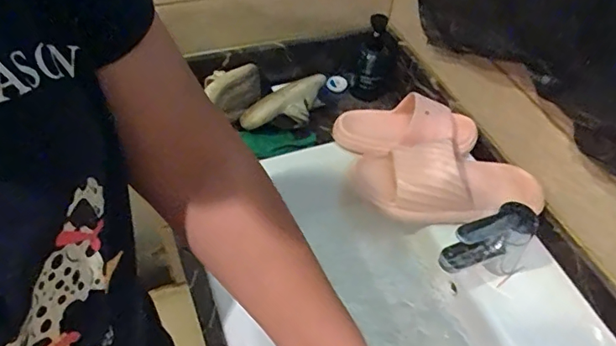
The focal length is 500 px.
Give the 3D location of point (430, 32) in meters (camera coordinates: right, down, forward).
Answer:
(0.203, -0.233, 0.836)

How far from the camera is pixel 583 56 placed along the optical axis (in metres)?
0.538

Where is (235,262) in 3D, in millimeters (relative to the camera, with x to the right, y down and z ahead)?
(-58, 71, 400)

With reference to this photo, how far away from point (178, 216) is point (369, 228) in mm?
395

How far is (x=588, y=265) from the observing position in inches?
26.94

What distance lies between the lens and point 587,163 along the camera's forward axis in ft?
2.166

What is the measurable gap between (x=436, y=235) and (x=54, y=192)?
1.831 ft

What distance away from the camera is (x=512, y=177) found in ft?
2.391

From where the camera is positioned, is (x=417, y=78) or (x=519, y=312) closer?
(x=519, y=312)

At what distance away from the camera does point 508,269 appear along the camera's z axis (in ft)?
2.135

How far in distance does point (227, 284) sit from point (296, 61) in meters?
0.687

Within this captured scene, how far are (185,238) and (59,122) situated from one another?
18.3 cm

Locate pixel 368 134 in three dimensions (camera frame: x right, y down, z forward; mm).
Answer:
(91, -58, 766)

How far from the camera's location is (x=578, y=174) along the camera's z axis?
26.81 inches

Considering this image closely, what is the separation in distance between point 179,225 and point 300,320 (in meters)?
0.125

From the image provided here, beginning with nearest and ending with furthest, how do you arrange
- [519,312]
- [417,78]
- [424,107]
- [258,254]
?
[258,254]
[519,312]
[424,107]
[417,78]

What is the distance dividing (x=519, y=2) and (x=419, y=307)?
16.07 inches

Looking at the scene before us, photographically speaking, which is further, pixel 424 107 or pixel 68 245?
pixel 424 107

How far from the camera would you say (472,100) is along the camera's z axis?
840 millimetres

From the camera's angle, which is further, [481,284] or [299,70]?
[299,70]

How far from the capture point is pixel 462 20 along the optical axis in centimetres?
74.5

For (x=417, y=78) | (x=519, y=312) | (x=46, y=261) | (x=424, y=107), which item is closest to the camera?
(x=46, y=261)

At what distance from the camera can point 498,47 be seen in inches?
27.08
